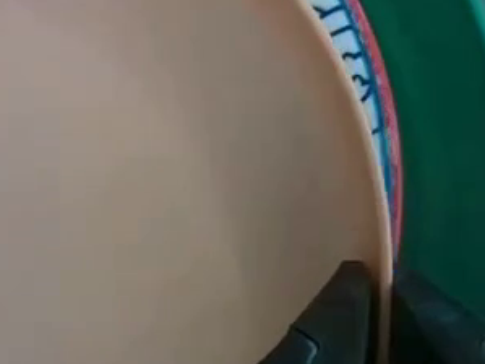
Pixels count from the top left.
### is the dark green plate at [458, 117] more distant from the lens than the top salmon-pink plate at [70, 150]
No.

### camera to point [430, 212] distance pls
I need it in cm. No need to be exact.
12 cm.

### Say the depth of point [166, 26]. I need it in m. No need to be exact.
0.13 m.

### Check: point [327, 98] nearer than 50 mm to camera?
No.

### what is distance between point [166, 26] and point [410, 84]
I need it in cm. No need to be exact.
6 cm.

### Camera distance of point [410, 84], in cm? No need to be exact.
13 cm.

